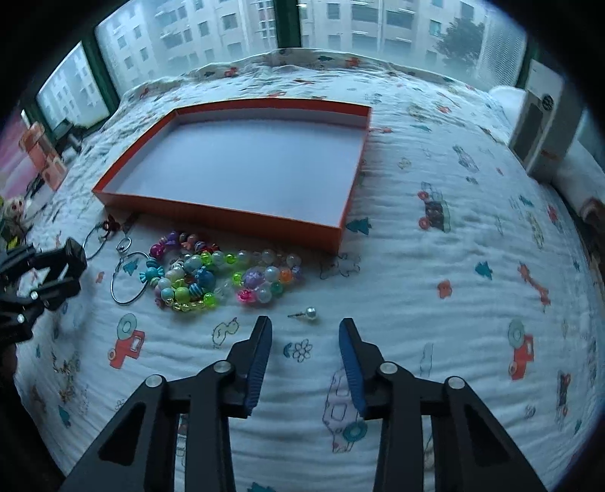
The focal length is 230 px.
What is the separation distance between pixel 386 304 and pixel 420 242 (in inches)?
2.26

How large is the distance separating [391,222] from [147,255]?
20.1 cm

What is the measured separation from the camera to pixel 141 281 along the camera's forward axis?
0.475ft

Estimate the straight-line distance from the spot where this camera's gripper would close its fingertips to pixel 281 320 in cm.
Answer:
1.6

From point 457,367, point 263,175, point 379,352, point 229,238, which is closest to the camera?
point 379,352

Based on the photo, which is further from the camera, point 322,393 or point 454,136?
point 454,136

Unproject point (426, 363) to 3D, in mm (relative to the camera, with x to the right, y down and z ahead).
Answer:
(72, 60, 114)

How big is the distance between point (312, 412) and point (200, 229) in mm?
154

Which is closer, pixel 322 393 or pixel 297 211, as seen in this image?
pixel 322 393

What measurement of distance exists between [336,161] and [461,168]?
0.477ft

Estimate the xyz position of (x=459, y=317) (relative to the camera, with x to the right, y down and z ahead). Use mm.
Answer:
(103, 37, 125)

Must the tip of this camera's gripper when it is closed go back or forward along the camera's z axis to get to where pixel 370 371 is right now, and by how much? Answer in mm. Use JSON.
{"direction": "back", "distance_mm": 55}

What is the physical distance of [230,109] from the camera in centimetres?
26.2

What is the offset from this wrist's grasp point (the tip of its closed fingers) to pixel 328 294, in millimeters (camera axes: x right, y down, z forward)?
(14, -17, 12)

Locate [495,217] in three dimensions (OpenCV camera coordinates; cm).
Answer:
(18.3, -4.2, 16.4)

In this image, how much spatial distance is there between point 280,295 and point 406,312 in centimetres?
7.9

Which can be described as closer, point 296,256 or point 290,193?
point 296,256

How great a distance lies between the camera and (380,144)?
221 millimetres

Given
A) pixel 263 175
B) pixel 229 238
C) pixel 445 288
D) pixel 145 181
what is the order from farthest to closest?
1. pixel 145 181
2. pixel 263 175
3. pixel 229 238
4. pixel 445 288

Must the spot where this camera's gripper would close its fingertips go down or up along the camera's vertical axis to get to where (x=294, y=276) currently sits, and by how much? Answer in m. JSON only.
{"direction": "up", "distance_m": 0.027}

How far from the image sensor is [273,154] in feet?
0.707

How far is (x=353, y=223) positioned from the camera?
168 millimetres

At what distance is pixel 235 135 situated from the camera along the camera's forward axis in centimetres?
24.5

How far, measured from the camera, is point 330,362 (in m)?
0.120

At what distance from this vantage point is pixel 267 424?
0.103m

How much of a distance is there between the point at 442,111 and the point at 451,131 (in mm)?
74

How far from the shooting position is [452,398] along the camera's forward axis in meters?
0.056
